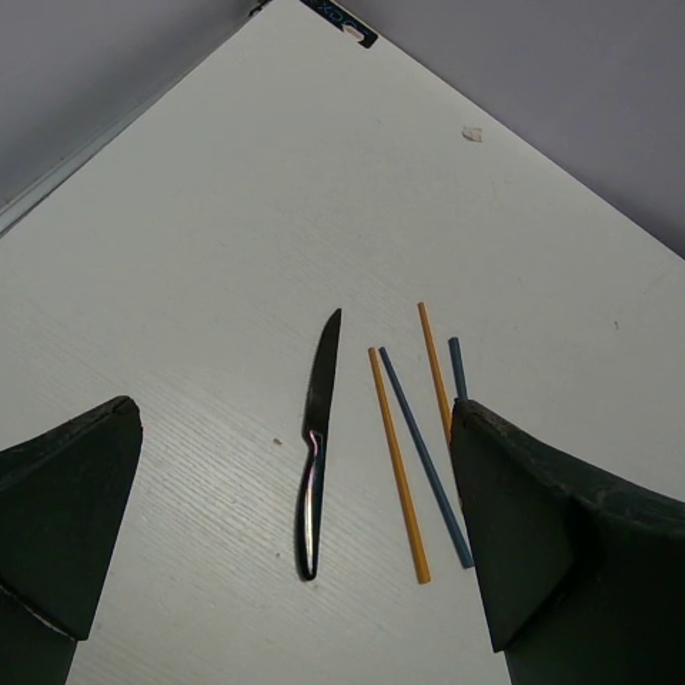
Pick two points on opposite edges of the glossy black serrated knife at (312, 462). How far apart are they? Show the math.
Real size ≈ 19.9 cm
Opposite edges: (302, 576), (326, 321)
Size in pixels = √((326 − 302)² + (576 − 321)²) = 256 px
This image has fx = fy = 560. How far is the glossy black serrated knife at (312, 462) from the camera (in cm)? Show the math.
Distance from the camera = focal length × real size ÷ size in pixels = 560 × 19.9 ÷ 256 = 43.5 cm
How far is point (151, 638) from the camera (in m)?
0.341
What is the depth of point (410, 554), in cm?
41.8
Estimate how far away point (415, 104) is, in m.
0.620
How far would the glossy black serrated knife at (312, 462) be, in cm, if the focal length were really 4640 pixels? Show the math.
Distance from the camera = focal length × real size ÷ size in pixels = 4640 × 19.9 ÷ 256 = 360.7 cm
